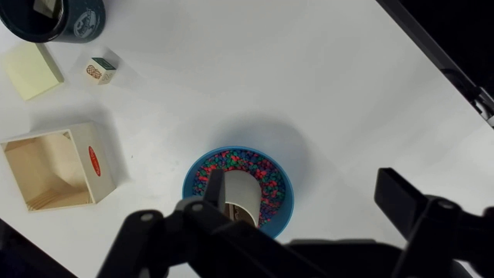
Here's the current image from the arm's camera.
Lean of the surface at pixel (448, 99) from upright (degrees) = 90
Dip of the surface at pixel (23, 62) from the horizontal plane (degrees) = 2
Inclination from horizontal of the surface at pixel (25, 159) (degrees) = 87
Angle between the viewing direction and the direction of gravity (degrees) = 18
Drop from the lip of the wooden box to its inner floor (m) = 0.059
